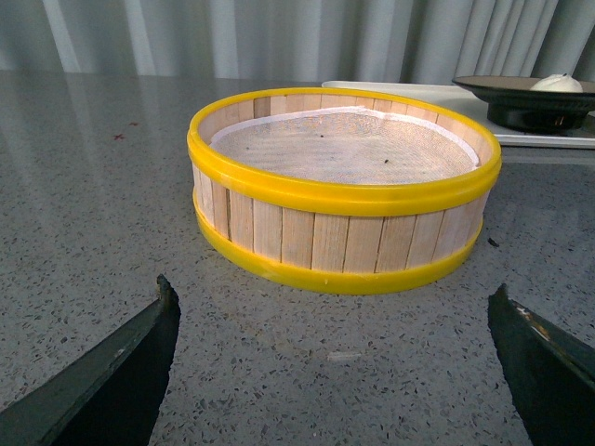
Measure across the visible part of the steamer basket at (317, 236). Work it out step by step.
Real span ≈ 17.7 cm
Opposite edges: (194, 181), (485, 201)
Span in pixels = √((485 − 194)² + (201 − 181)²) = 292 px
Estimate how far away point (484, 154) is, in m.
0.25
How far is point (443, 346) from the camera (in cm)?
18.2
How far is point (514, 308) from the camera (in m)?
0.09
